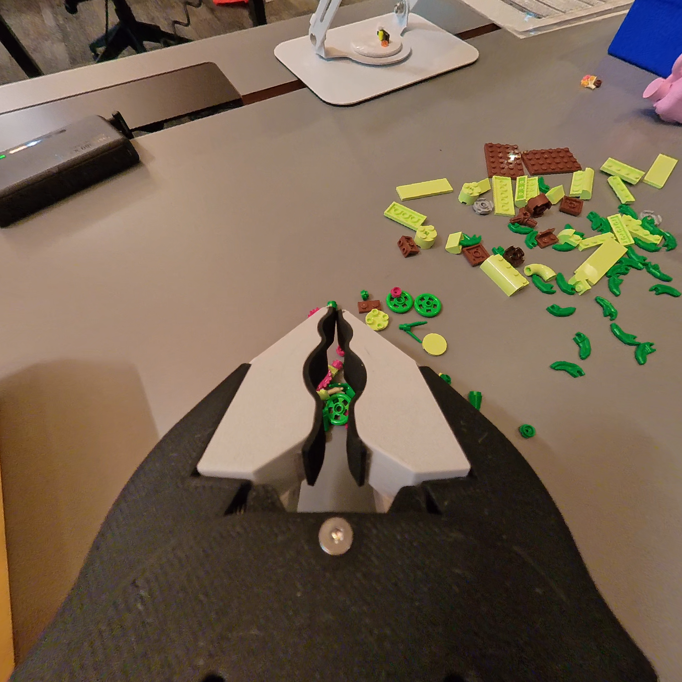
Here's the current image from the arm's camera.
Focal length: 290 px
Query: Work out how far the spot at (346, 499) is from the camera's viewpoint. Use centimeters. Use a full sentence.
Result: The spot at (346, 499) lies at roughly 15.5 centimeters from the camera.
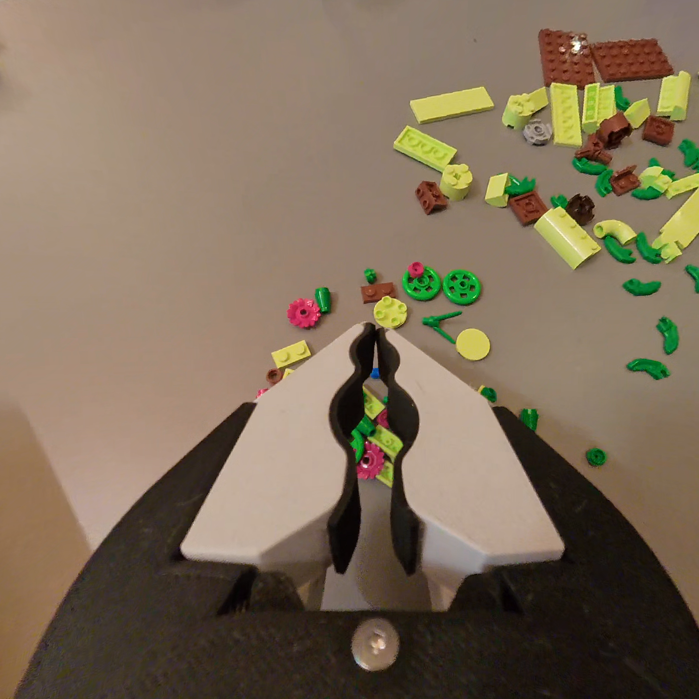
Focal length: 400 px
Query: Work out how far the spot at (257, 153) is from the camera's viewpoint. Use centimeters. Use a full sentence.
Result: The spot at (257, 153) lies at roughly 23.2 centimeters from the camera.
